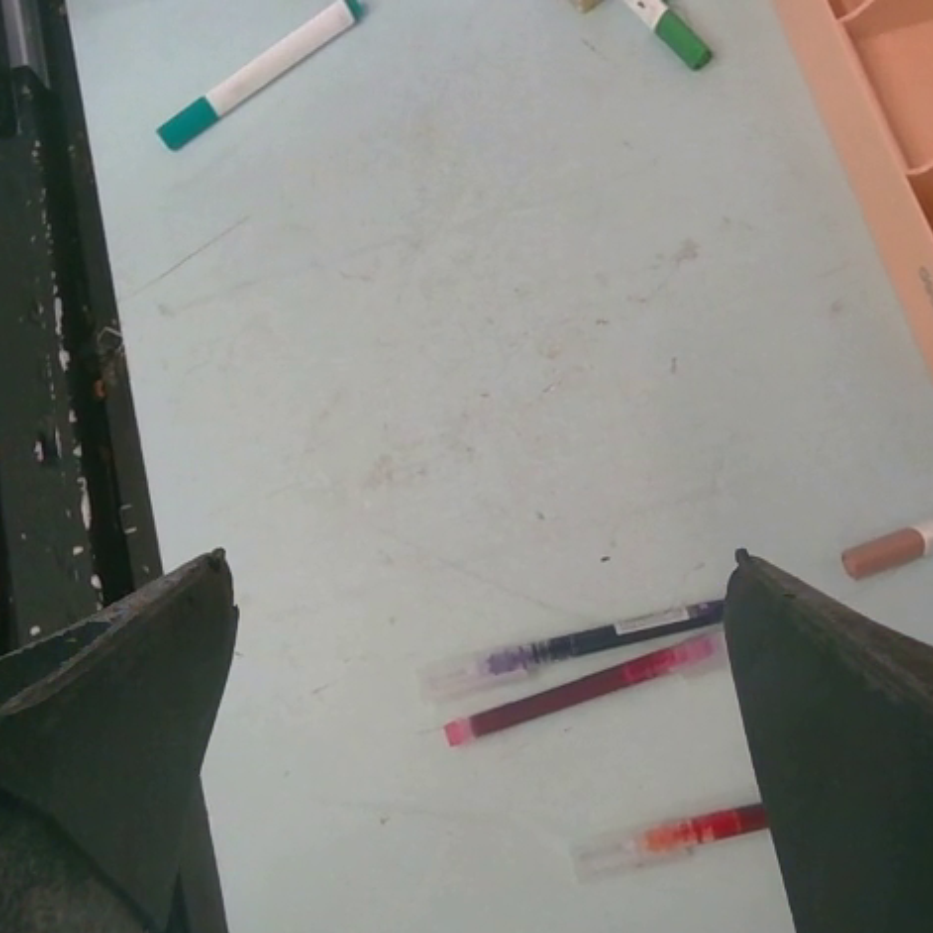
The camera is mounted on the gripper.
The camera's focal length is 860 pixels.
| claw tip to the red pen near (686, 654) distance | 8.6 inches. |
